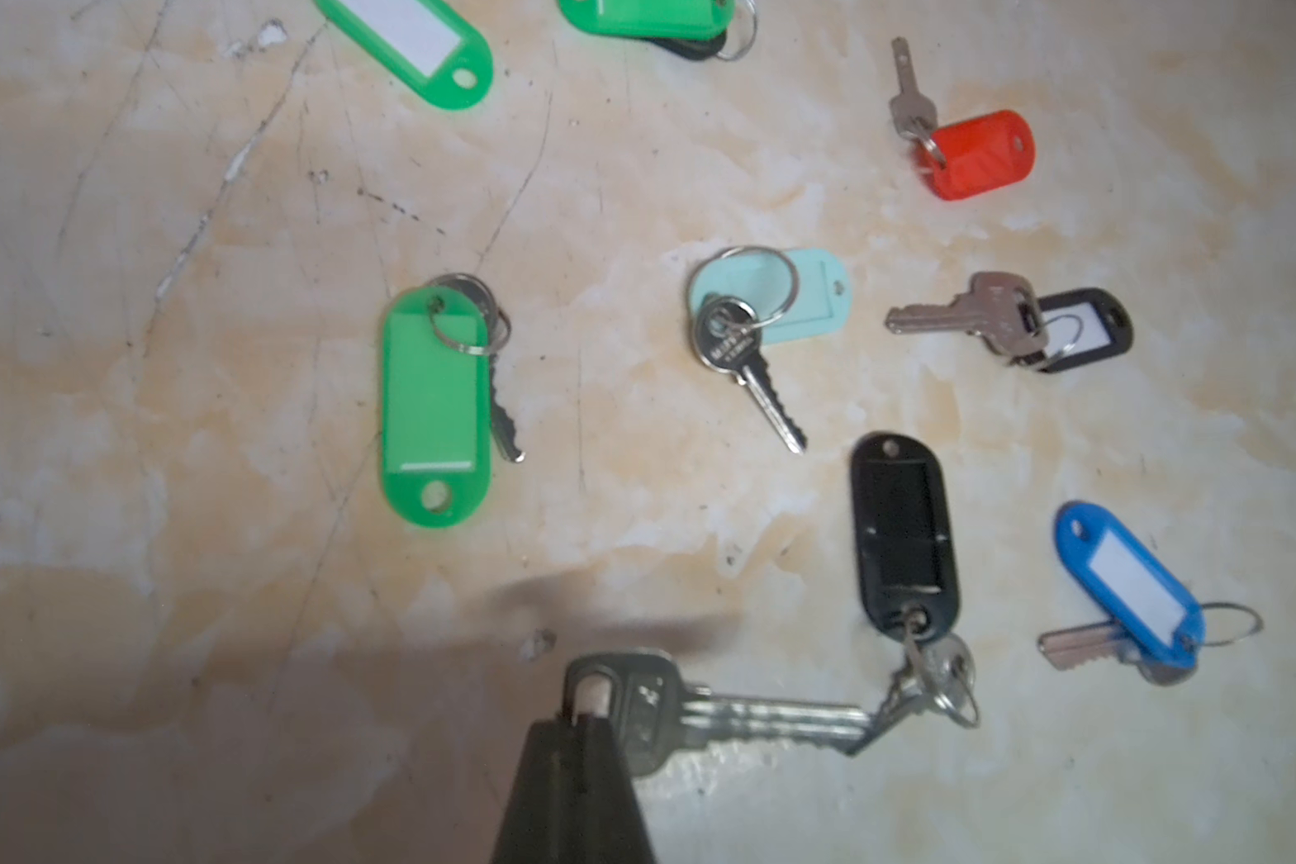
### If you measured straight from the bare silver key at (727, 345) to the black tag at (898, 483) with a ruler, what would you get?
Just about 5.5 centimetres.

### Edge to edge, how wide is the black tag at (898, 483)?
Something like 2.3 centimetres.

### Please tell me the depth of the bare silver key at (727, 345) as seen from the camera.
About 14.0 centimetres from the camera.

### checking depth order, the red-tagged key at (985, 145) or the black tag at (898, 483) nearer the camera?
The black tag, I think.

